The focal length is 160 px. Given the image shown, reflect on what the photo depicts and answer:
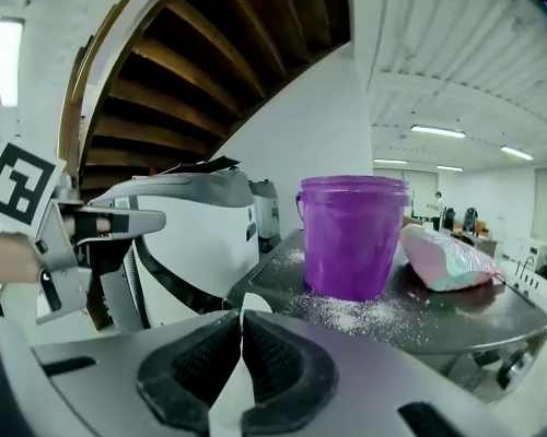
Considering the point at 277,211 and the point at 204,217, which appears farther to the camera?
the point at 277,211

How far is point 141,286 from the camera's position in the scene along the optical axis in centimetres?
39.1

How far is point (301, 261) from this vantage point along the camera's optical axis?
351mm

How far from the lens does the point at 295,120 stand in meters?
1.435

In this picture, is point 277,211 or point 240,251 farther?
point 277,211

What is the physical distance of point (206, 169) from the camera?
56.9 centimetres

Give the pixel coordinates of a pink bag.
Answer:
(447,258)

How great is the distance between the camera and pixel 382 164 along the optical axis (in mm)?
4725

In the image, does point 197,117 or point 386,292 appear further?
point 197,117

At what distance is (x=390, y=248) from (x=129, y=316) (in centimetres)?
78.9

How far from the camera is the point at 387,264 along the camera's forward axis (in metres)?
0.213

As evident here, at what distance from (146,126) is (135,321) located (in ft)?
4.290

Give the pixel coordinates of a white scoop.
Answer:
[221,411]

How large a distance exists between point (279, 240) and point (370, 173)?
1021 mm

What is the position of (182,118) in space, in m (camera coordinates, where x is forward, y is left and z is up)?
(1.030, 0.658, 0.777)

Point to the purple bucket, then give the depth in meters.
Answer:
(355, 236), 0.200 meters

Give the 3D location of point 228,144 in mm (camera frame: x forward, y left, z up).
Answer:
(1590, 448, 771)

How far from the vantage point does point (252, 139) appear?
153.9 centimetres

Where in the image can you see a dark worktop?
[420, 323]

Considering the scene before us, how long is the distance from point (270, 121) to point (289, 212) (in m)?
0.887

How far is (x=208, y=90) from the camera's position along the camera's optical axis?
0.972 metres
